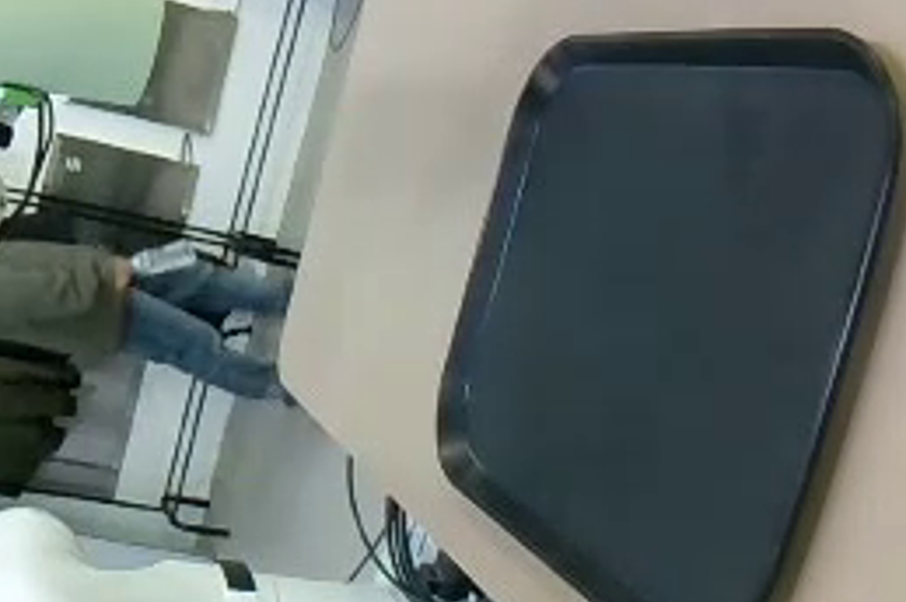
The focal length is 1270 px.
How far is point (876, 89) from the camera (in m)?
0.431
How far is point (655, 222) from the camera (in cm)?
58.5
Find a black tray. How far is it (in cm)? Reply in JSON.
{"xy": [659, 330], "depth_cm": 56.9}
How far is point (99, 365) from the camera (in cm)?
436.6
